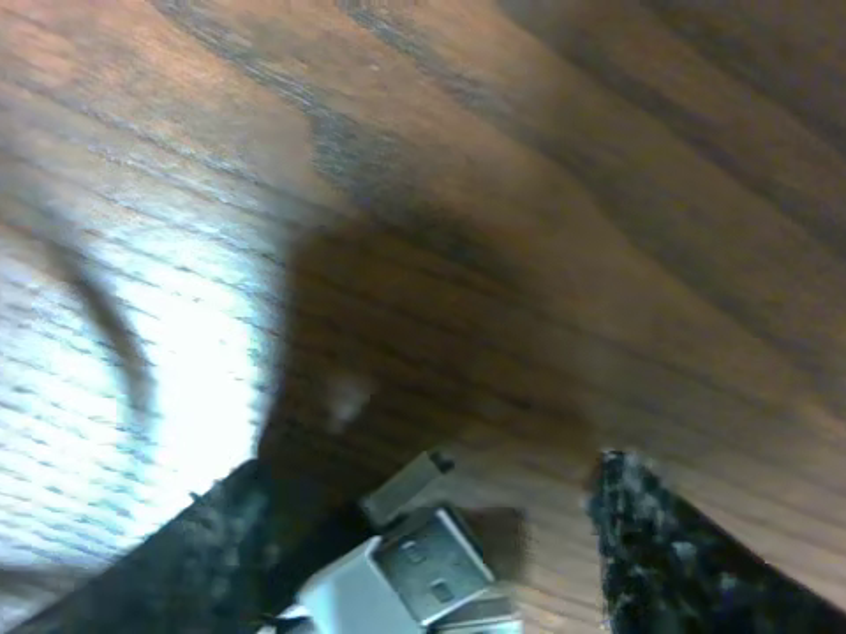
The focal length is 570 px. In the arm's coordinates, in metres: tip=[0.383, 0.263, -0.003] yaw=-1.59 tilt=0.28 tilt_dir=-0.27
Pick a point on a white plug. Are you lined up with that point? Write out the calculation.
White plug: pixel (413, 567)
Where the gripper would land: (418, 511)
Offset right in the picture ≈ -0.001 m
Offset up in the picture ≈ -0.010 m
Picture right, in the arm's axes = (cos(yaw), sin(yaw)) = (cos(-1.59), sin(-1.59)) = (-0.019, -1.000)
Picture up, in the arm's axes = (-sin(yaw), cos(yaw)) = (1.000, -0.019)
Move = offset right * picture right + offset up * picture up = -0.001 * (-0.019, -1.000) + (-0.010) * (1.000, -0.019) = (-0.010, 0.001) m
Target = tip + move = (0.383, 0.263) + (-0.010, 0.001) = (0.373, 0.264) m
Length of the move = sqrt((-0.010)^2 + 0.001^2) = 0.010 m
Lined up (within 0.02 m)? 0.010 < 0.02, so yes
